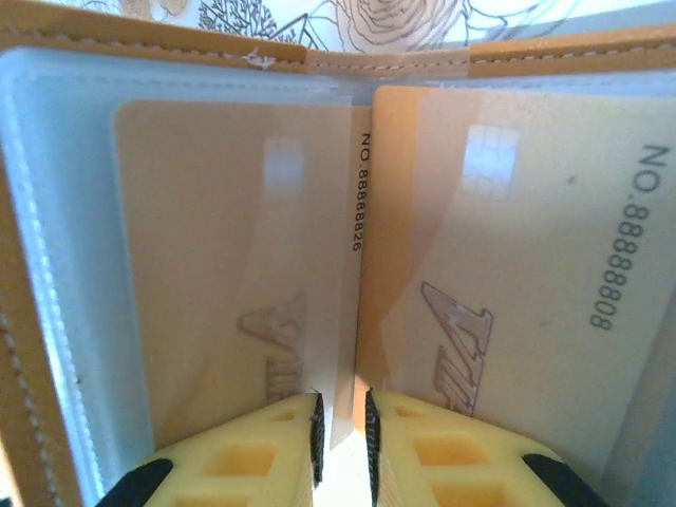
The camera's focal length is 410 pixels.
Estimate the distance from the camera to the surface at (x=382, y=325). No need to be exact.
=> 0.09 meters
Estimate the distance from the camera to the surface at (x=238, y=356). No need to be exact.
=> 0.08 meters
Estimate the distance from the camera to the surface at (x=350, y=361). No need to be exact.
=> 0.10 meters
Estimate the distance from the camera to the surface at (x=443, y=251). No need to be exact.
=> 0.08 meters
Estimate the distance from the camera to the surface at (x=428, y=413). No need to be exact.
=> 0.08 meters
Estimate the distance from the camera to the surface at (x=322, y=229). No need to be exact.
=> 0.08 meters
